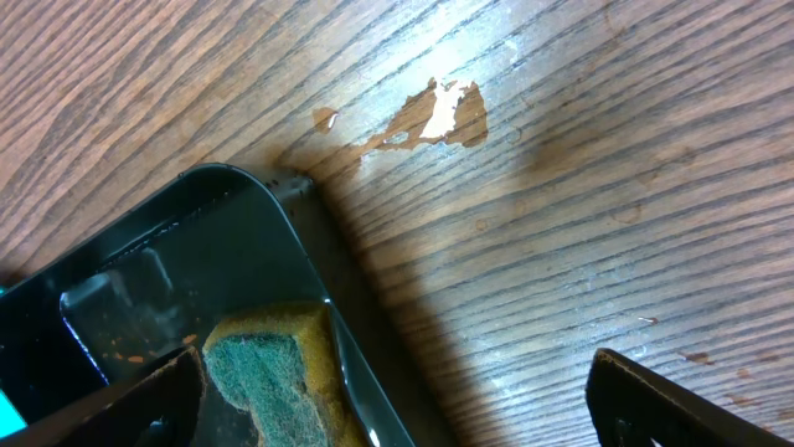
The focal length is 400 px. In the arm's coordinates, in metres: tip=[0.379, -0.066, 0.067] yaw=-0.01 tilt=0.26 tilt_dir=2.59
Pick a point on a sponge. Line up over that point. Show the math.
Sponge: at (268, 349)
Going straight down, the gripper lands at: (434, 255)
Gap right in the image ≈ -0.061 m
Gap up in the image ≈ -0.034 m
Image right, in the arm's axes = (cos(yaw), sin(yaw)) = (cos(-0.01), sin(-0.01)) = (1.000, -0.010)
Image up, in the arm's axes = (-sin(yaw), cos(yaw)) = (0.010, 1.000)
Move = gap right * image right + gap up * image up = -0.061 * (1.000, -0.010) + (-0.034) * (0.010, 1.000) = (-0.061, -0.033) m
New position = tip + move = (0.379, -0.066) + (-0.061, -0.033) = (0.318, -0.099) m
Length of the move = sqrt((-0.061)^2 + (-0.033)^2) = 0.069 m
Already lined up (within 0.02 m)? 0.069 >= 0.02, so no
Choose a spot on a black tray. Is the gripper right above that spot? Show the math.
Black tray: at (227, 246)
Going straight down, the gripper lands at: (434, 255)
Gap right in the image ≈ -0.094 m
Gap up in the image ≈ -0.004 m
Image right, in the arm's axes = (cos(yaw), sin(yaw)) = (cos(-0.01), sin(-0.01)) = (1.000, -0.010)
Image up, in the arm's axes = (-sin(yaw), cos(yaw)) = (0.010, 1.000)
Move = gap right * image right + gap up * image up = -0.094 * (1.000, -0.010) + (-0.004) * (0.010, 1.000) = (-0.094, -0.003) m
New position = tip + move = (0.379, -0.066) + (-0.094, -0.003) = (0.285, -0.069) m
Length of the move = sqrt((-0.094)^2 + (-0.003)^2) = 0.094 m
Lined up (within 0.02 m)? 0.094 >= 0.02, so no
